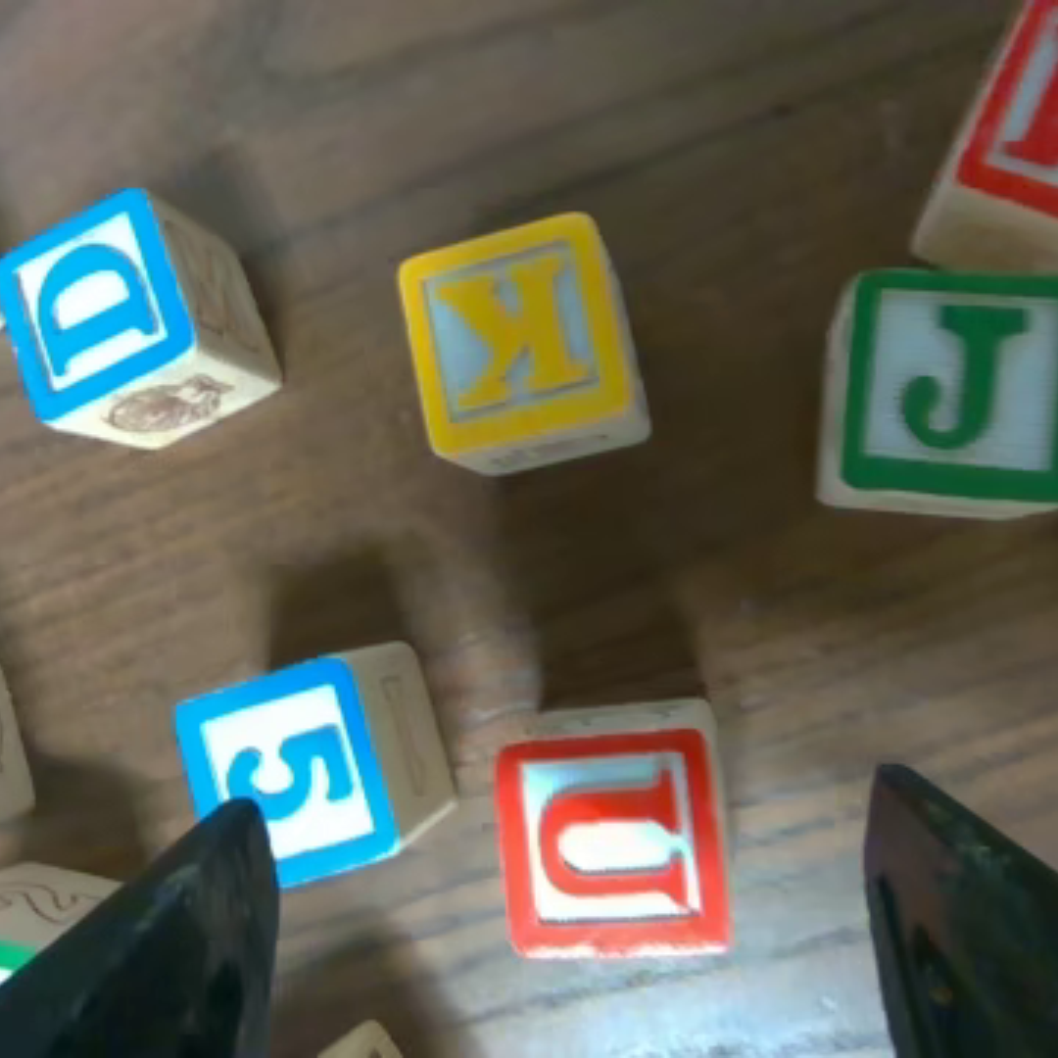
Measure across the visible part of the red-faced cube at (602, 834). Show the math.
True size ≈ 3.0 cm
Edge pixels: (501, 843), (724, 824)
Apparent size = √((724 − 501)² + (843 − 824)²) = 224 px
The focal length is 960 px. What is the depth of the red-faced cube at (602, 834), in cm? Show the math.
Distance = focal length × true size ÷ apparent size = 960 × 3.0 ÷ 224 = 12.9 cm
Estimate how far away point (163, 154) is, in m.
0.184
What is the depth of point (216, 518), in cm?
17.7
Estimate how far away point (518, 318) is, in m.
0.136
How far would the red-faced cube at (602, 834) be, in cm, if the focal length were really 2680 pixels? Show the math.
Distance = focal length × true size ÷ apparent size = 2680 × 3.0 ÷ 224 = 35.9 cm
